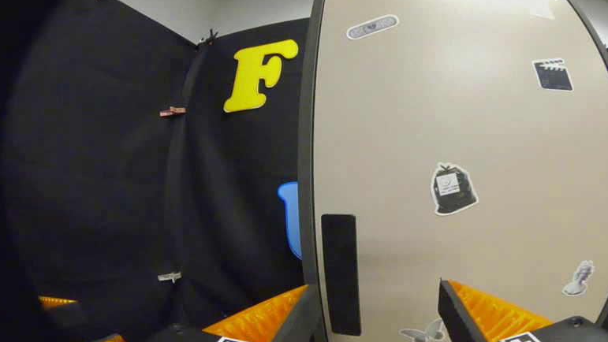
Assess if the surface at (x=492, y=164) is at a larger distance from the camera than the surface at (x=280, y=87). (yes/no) no
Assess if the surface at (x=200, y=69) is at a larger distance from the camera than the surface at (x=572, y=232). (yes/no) yes
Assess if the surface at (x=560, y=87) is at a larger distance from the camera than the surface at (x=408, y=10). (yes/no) no
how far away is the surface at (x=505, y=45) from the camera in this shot 157 millimeters
